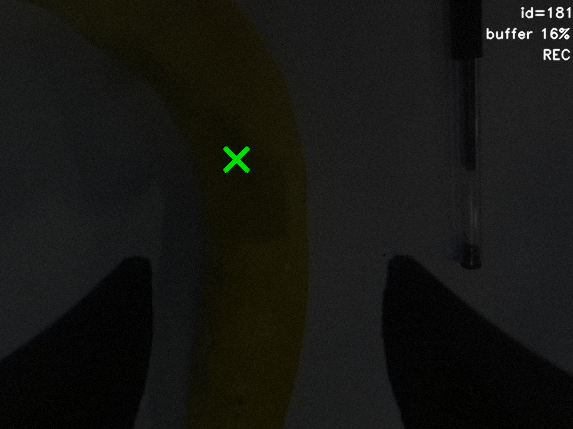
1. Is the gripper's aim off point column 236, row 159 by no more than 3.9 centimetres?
yep
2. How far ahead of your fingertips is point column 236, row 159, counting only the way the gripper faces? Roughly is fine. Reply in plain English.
For the fingertips to be even with point column 236, row 159, the arm must advance 4 centimetres.
